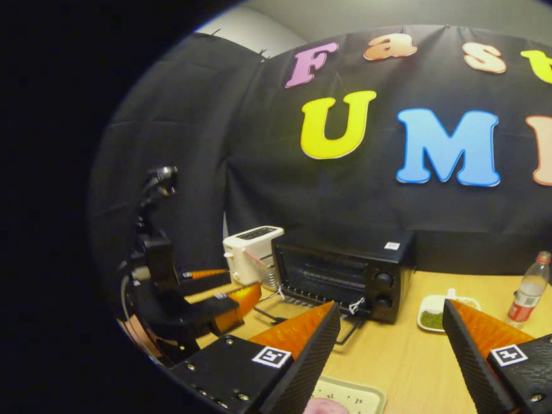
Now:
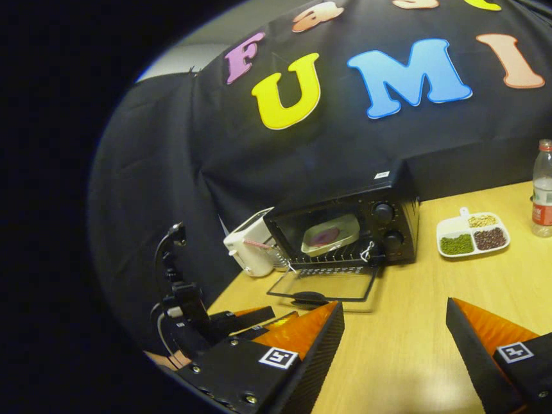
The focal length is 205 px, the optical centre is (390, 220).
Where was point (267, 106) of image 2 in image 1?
[310, 129]
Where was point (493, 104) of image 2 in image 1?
[514, 196]
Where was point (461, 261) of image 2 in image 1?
[433, 334]
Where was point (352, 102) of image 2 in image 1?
[387, 157]
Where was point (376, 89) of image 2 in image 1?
[413, 152]
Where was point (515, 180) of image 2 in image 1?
[507, 273]
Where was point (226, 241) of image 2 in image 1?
[226, 241]
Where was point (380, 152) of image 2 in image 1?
[395, 216]
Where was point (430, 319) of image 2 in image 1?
[392, 370]
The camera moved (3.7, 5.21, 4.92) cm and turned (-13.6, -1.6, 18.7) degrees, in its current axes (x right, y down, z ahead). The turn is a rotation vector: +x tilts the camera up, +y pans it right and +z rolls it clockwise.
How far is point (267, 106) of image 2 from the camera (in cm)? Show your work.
In image 1: (310, 129)
Lens distortion: too large to triangulate
Estimated depth ~ 56.6 cm
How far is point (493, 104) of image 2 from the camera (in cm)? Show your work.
In image 1: (514, 196)
Lens distortion: too large to triangulate
Estimated depth ~ 48.2 cm
